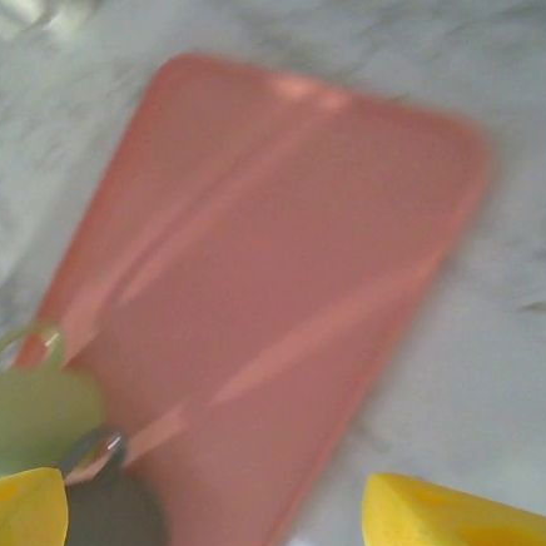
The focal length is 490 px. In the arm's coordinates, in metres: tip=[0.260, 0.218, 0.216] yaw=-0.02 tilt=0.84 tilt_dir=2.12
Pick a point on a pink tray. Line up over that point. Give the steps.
Pink tray: at (274, 219)
Going straight down, the gripper lands at: (411, 452)
Offset right in the image ≈ -0.072 m
Offset up in the image ≈ 0.147 m
Image right, in the arm's axes = (cos(yaw), sin(yaw)) = (cos(-0.02), sin(-0.02)) = (1.000, -0.020)
Image up, in the arm's axes = (-sin(yaw), cos(yaw)) = (0.020, 1.000)
Move = offset right · image right + offset up · image up = -0.072 · (1.000, -0.020) + 0.147 · (0.020, 1.000) = (-0.069, 0.148) m
Target = tip + move = (0.260, 0.218) + (-0.069, 0.148) = (0.191, 0.366) m
Distance to move = √((-0.069)² + 0.148²) = 0.163 m
Lined up already (within 0.02 m)? 0.163 ≥ 0.02, so no
